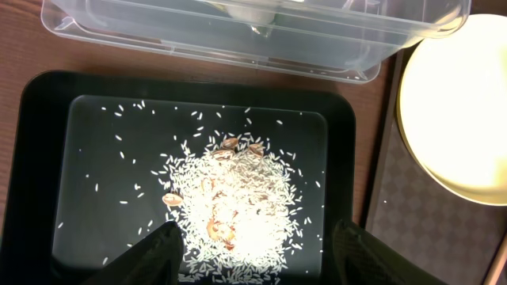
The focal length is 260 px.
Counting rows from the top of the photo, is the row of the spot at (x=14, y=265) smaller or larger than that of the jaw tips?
larger

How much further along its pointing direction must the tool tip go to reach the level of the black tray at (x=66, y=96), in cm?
15 cm

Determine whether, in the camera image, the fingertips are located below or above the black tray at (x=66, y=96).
below

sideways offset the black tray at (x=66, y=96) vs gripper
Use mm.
left: 171 mm

